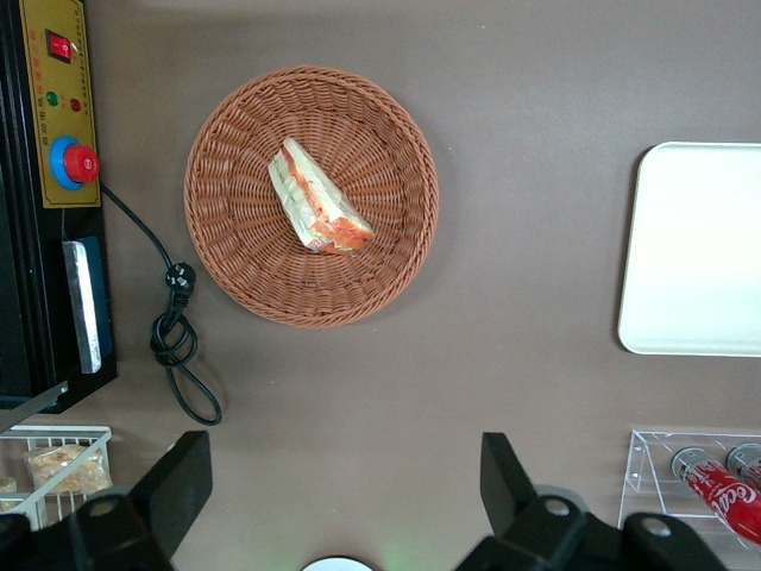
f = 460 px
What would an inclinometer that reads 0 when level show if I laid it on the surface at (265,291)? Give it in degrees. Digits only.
55
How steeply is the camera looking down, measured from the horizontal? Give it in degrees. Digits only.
79
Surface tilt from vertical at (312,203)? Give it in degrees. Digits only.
47
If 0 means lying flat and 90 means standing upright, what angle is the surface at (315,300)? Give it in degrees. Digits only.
54
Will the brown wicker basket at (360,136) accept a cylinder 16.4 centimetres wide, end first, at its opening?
Yes.
